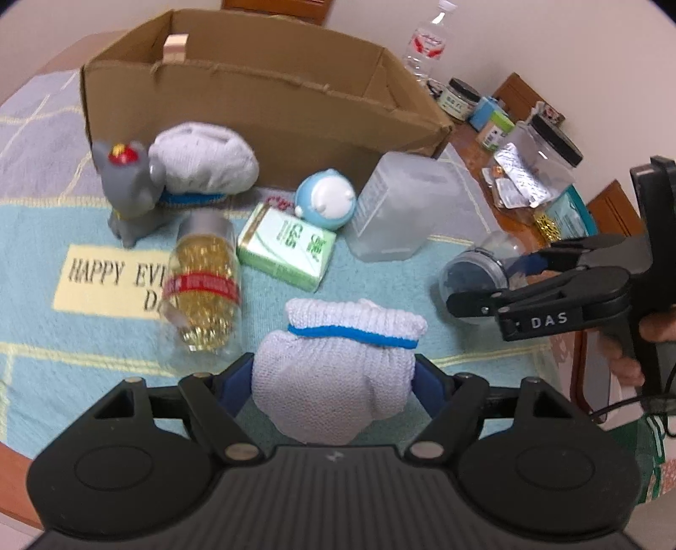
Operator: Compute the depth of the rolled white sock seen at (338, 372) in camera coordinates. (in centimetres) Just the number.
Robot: 12.4
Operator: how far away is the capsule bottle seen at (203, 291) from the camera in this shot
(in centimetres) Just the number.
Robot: 14.9
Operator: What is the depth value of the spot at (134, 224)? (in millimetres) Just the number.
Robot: 182
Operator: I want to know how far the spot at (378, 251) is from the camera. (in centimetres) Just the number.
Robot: 24.8
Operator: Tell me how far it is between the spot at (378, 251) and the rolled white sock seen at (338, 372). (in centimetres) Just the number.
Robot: 14.3
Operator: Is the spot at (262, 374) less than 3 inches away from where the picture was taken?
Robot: No.
